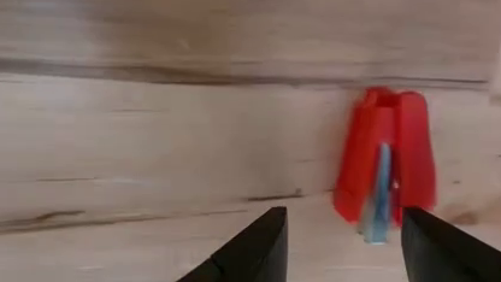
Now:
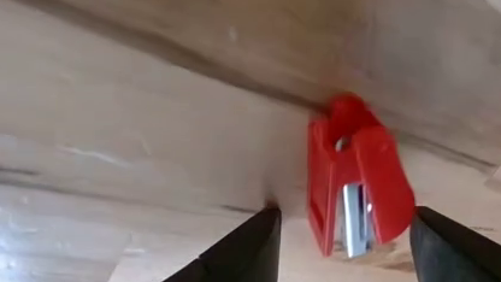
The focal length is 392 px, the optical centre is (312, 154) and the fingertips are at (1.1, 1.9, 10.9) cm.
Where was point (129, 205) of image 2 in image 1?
[163, 219]
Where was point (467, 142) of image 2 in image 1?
[443, 67]
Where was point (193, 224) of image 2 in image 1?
[230, 224]
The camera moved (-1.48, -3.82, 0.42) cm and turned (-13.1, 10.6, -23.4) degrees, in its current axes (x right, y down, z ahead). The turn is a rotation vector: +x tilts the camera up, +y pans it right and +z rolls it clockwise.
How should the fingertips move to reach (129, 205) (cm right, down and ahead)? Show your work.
Same point in image 1: (163, 219)
Lens distortion: small
Corrected for the turn = (163, 219) rotated by (13.1, -10.6, 23.4) degrees = (76, 46)
Disparity in y = 46 - 205 = -159 px
Pixels from centre = 46 - 154 = -108 px
Depth = (focal length × move down - pixels from centre × move ahead) / disparity = (392 × (-3.82) - (-108) × 0.42) / (-159) = (-1497.44 - (-45.36)) / (-159) = -1452.08 / (-159) = 9.1 cm
Right of the camera = (x - centre x) × depth / focal length = (129 - 312) × 9.1 / 392 = -4.2 cm
Down from the camera = (y - centre y) × depth / focal length = (205 - 154) × 9.1 / 392 = 1.2 cm
From the fingertips = (right, down, depth) - fingertips = (-4.2, 1.2, 9.1) - (1.1, 1.9, 10.9) = (-5.3, -0.7, -1.8) cm
Between the fingers? no
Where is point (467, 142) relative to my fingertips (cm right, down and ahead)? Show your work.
Same point in image 1: (443, 67)
Lens distortion: small
Corrected for the turn = (443, 67) rotated by (13.1, -10.6, 23.4) degrees = (415, 23)
Disparity in y = 23 - 142 = -119 px
Pixels from centre = 23 - 154 = -131 px
Depth = (focal length × move down - pixels from centre × move ahead) / disparity = (392 × (-3.82) - (-131) × 0.42) / (-119) = (-1497.44 - (-55.02)) / (-119) = -1442.42 / (-119) = 12.1 cm
Right of the camera = (x - centre x) × depth / focal length = (467 - 312) × 12.1 / 392 = 4.8 cm
Down from the camera = (y - centre y) × depth / focal length = (142 - 154) × 12.1 / 392 = -0.4 cm
From the fingertips = (right, down, depth) - fingertips = (4.8, -0.4, 12.1) - (1.1, 1.9, 10.9) = (3.7, -2.3, 1.2) cm
Between the fingers? no
